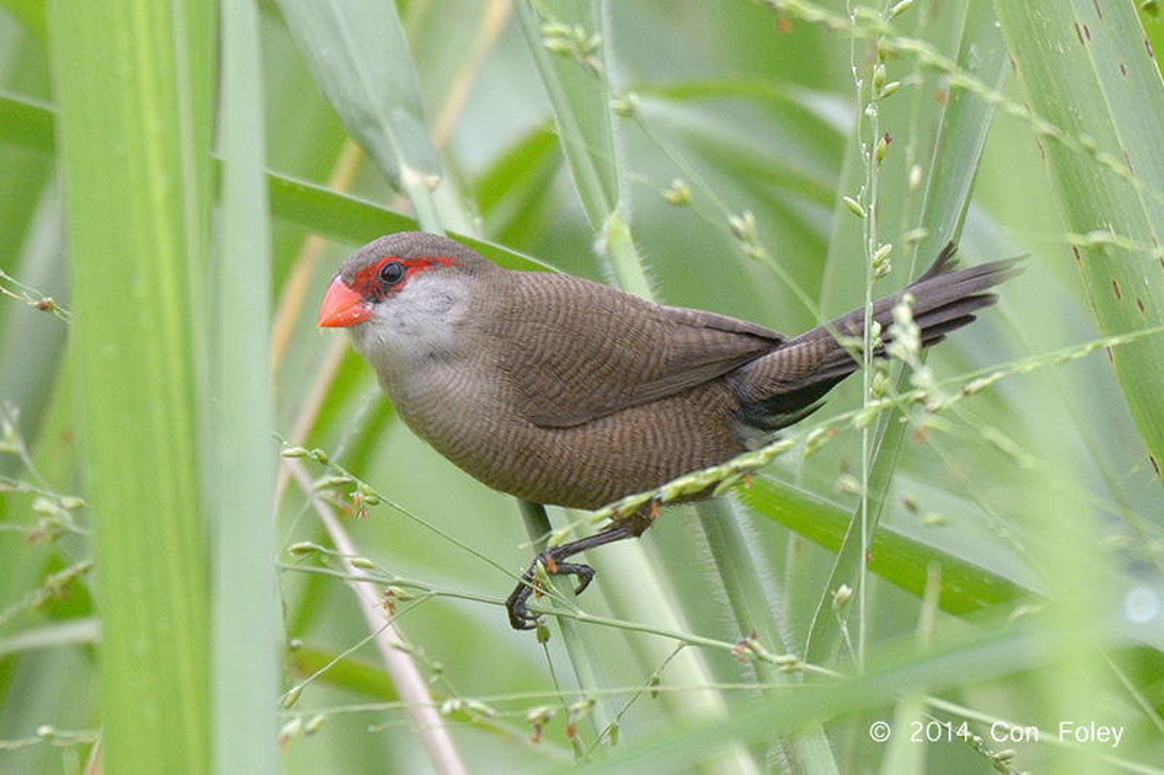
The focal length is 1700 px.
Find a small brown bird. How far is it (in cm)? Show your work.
Location: (592, 372)
Edge pixels: (319, 320), (988, 303)
Size in pixels = √((988 - 319)² + (320 - 303)²) = 669 px
Physical size ≈ 9.9 cm
Distance = focal length · physical size / size in pixels = 1700 · 9.9 / 669 = 25.2 cm
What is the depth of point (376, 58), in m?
0.238
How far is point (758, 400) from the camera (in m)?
0.260
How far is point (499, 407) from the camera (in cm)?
24.9
